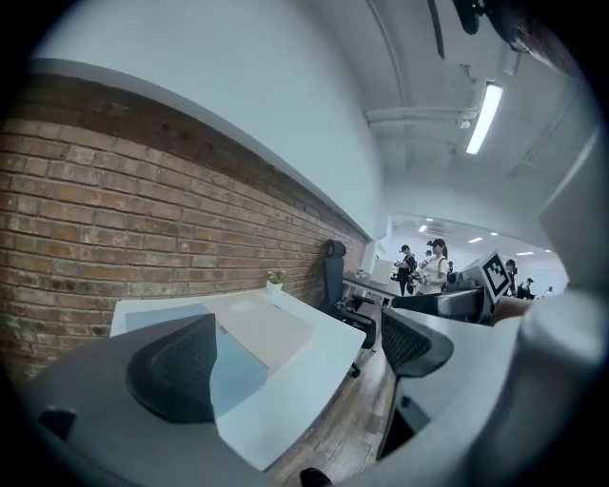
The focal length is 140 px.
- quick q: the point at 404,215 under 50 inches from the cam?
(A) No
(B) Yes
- A
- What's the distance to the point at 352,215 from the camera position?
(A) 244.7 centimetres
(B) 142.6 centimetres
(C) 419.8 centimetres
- B
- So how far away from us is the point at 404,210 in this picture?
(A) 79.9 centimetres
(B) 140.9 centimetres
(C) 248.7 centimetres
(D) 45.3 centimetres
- C
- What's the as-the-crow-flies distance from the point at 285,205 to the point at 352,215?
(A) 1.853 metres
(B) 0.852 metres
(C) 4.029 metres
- B
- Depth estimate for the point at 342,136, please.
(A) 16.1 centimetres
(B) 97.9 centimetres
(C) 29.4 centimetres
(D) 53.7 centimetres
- B
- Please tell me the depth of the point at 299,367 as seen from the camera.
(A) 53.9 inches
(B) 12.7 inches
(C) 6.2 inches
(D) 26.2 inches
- B
